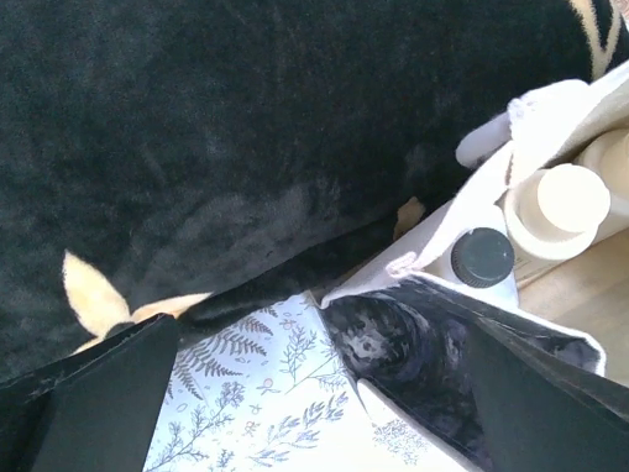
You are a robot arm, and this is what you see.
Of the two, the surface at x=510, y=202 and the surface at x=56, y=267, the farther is the surface at x=510, y=202.
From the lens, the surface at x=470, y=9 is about 29 cm away.
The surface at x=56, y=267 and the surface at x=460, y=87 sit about 27 cm from each other.
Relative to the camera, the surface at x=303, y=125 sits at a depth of 28 cm.
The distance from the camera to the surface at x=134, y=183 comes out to 27 cm.
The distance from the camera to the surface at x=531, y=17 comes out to 30 cm.
